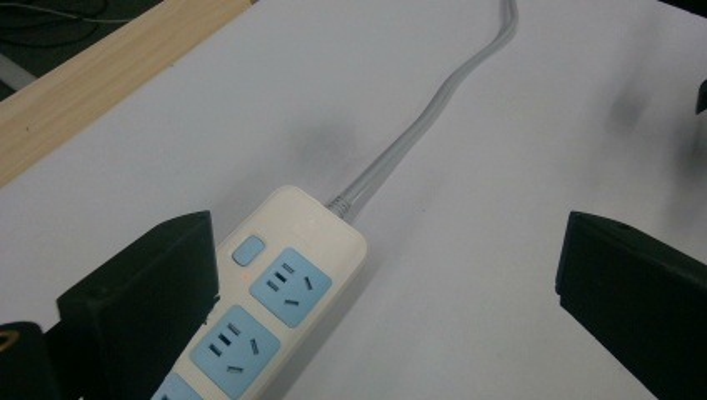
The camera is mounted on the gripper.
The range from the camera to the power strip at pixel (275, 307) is 19.4 centimeters.
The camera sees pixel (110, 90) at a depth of 31.6 centimeters.
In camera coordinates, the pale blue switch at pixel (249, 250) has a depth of 20.8 centimeters.
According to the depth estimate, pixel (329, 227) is 21.8 centimeters from the camera.
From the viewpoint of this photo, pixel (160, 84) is 29.6 centimeters away.
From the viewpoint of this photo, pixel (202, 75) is 30.3 centimeters away.
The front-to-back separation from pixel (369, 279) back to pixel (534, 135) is 6.6 centimeters.
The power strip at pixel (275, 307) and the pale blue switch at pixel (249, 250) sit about 3.6 centimeters from each other.
